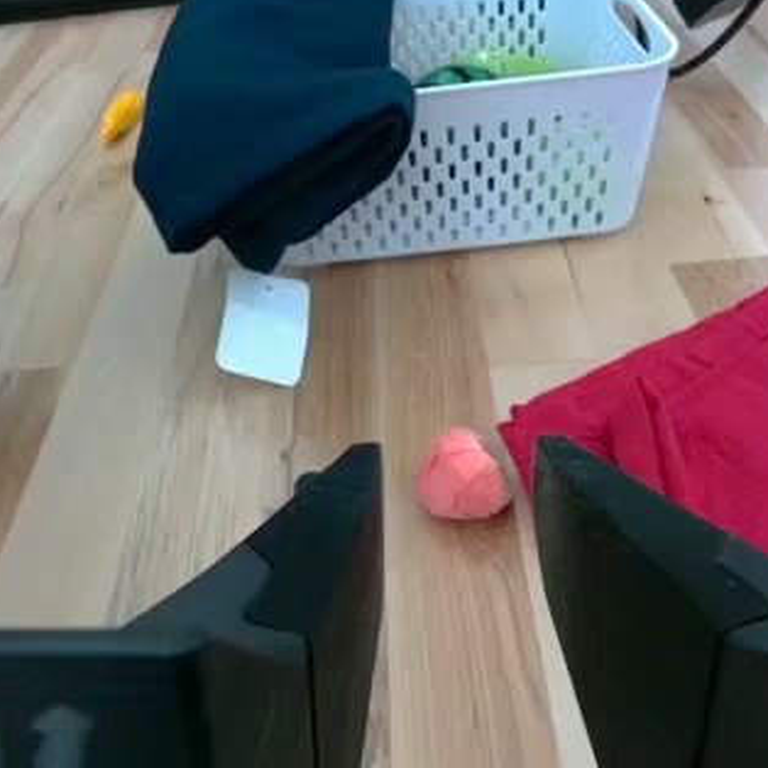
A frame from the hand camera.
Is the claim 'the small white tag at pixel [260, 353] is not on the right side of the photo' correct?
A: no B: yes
B

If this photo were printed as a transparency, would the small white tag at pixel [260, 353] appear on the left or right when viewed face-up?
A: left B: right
A

